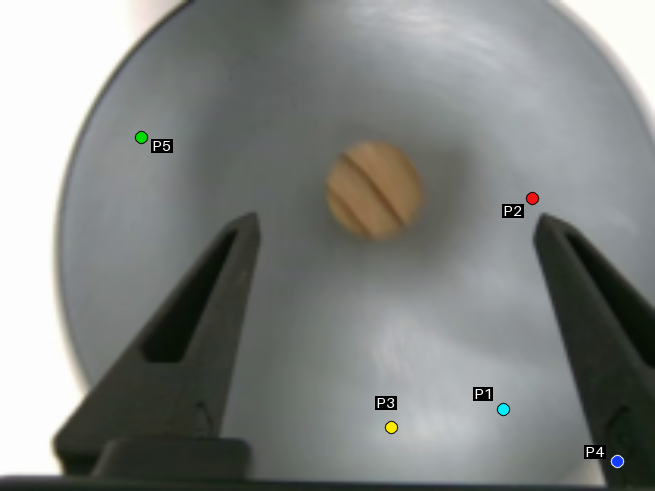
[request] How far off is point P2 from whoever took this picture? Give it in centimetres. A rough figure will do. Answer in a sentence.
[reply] The depth of point P2 is 19 cm.
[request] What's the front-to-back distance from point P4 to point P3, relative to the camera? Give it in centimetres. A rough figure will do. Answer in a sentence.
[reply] The distance from the camera to point P3 exceeds that to point P4 by 11 cm.
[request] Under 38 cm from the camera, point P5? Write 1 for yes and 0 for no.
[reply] 1
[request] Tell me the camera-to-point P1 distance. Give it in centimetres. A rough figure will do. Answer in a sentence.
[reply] Point P1 lies at roughly 19 cm from the camera.
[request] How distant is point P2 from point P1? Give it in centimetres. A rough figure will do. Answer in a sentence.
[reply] distance from point P1 to point P2 is roughly 9 cm
